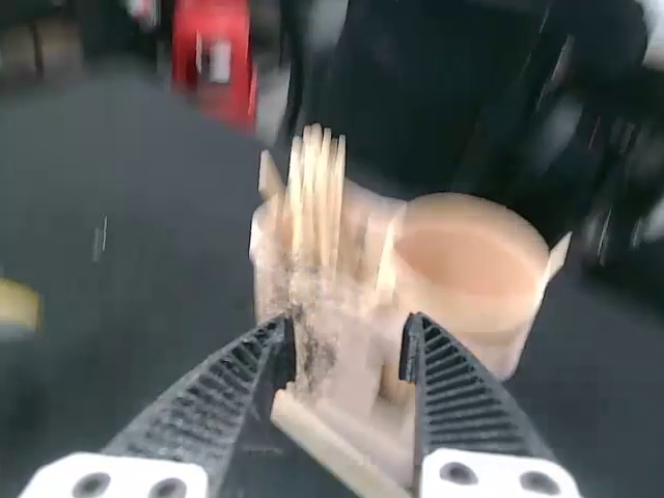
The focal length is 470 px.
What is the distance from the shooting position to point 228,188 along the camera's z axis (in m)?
0.448

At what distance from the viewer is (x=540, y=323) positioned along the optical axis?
0.383 m

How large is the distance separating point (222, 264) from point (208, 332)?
0.062m

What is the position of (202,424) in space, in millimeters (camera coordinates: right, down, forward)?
(-23, 34, 87)

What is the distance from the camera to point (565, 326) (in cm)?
37.8

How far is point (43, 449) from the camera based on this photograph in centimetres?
29.5

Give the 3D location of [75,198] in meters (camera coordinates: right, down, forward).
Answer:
(-0.227, -0.039, 0.428)

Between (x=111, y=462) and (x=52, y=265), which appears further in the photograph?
(x=52, y=265)

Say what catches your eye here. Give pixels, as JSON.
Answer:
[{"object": "cup", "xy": [473, 269]}, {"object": "basket", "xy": [333, 301]}]

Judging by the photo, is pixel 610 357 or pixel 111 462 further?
pixel 610 357

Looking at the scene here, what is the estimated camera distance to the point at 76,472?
71 mm

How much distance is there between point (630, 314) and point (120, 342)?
0.403 meters

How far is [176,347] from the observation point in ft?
1.131

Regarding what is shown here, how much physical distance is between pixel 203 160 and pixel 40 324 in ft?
0.673

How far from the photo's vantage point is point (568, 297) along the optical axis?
396 millimetres

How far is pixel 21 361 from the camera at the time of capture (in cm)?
33.0

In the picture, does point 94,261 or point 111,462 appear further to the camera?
point 94,261

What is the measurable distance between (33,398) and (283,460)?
0.172 m
